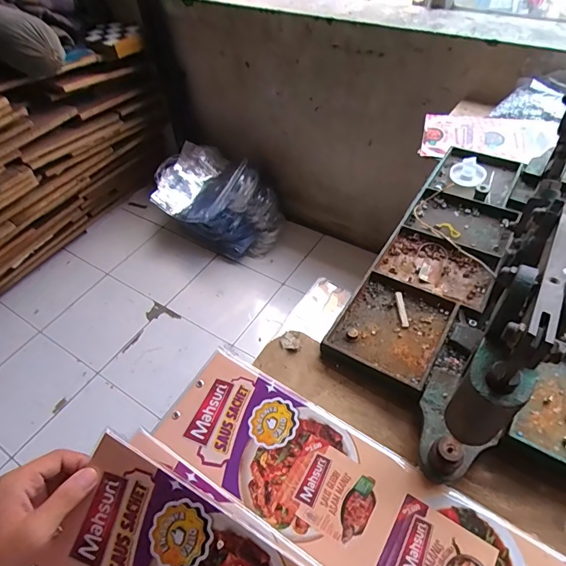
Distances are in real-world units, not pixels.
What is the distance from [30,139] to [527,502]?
1.836 meters

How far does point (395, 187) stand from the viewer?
4.636 ft

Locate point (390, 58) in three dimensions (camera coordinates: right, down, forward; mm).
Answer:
(306, -639, 1143)

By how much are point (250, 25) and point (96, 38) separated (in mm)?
780

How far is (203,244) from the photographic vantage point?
1794 mm

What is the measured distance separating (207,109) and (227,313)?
0.894 metres

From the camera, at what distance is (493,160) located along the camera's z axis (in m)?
0.762

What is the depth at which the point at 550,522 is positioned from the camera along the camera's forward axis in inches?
15.62

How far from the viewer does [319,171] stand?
5.395 ft

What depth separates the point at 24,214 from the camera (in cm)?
161.9

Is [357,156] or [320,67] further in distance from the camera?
[357,156]

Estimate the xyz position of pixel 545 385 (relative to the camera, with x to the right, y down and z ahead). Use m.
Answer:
(0.304, 0.119, 0.467)

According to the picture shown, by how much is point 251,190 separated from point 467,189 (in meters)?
1.009

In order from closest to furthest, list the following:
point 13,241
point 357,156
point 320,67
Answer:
point 320,67
point 357,156
point 13,241

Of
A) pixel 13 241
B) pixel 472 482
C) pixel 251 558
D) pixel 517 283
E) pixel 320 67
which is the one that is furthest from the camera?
pixel 13 241

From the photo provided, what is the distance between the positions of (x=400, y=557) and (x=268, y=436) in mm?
171

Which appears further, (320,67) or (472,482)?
(320,67)

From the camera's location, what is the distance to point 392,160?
1.351 meters

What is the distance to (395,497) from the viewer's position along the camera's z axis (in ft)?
1.345

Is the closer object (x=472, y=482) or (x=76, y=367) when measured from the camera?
(x=472, y=482)

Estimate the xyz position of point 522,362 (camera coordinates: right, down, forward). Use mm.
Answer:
(138, 46, 233)

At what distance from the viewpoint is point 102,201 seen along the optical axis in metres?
1.999

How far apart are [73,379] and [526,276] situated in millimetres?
1463
